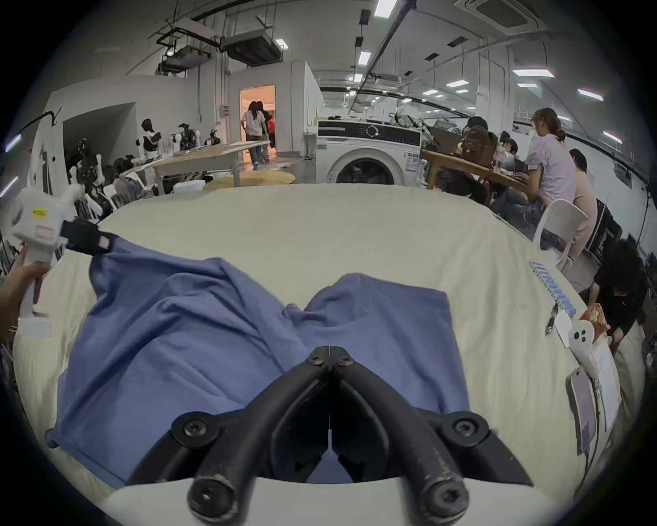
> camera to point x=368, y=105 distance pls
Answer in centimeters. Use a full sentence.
The camera sees point x=368, y=105 at a depth of 536 centimetres.
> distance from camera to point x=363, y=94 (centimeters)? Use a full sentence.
From the lens, point x=363, y=94 is about 507 centimetres away.
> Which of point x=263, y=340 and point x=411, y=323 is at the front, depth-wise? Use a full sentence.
Of point x=263, y=340 and point x=411, y=323, the lower depth value goes to point x=263, y=340.
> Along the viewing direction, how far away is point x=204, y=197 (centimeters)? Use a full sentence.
The camera is separated from point x=204, y=197 by 65 centimetres.
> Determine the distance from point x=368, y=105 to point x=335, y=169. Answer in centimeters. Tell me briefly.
Straight-line distance, point x=368, y=105 to point x=335, y=169: 682 centimetres.
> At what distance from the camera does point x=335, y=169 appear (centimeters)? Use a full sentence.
Point x=335, y=169 is at a depth of 100 centimetres.
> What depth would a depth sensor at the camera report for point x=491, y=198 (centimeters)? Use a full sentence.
From the viewpoint of this photo, point x=491, y=198 is 145 centimetres away.
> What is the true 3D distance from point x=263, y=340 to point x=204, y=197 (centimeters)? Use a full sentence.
The straight-line distance between point x=263, y=340 and point x=204, y=197 is 72 centimetres.
